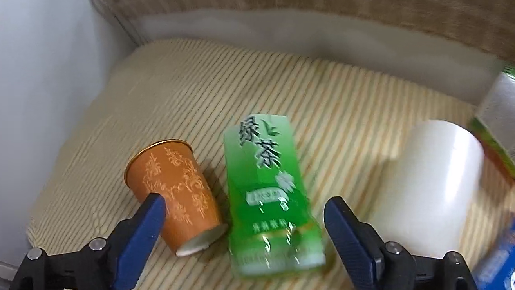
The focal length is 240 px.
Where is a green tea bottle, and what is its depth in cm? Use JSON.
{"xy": [268, 203], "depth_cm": 14.5}
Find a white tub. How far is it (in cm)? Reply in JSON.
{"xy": [431, 182], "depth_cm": 11.0}
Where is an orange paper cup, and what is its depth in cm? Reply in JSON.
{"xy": [174, 191], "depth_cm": 17.7}
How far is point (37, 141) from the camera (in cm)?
36.2
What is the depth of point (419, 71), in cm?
22.4
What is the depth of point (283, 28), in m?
0.293
